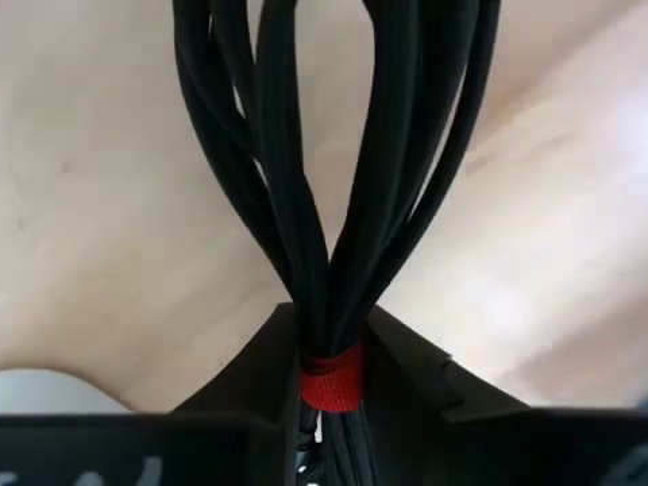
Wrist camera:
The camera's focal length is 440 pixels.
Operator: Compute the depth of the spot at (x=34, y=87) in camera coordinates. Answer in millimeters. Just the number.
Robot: 87
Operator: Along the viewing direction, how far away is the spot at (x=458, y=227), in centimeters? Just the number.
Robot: 14.3
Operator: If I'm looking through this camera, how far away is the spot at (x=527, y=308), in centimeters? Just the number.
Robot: 17.5
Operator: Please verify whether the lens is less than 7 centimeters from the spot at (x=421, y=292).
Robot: no
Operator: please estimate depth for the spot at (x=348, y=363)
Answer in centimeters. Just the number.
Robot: 9.2
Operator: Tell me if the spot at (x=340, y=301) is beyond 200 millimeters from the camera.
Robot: no
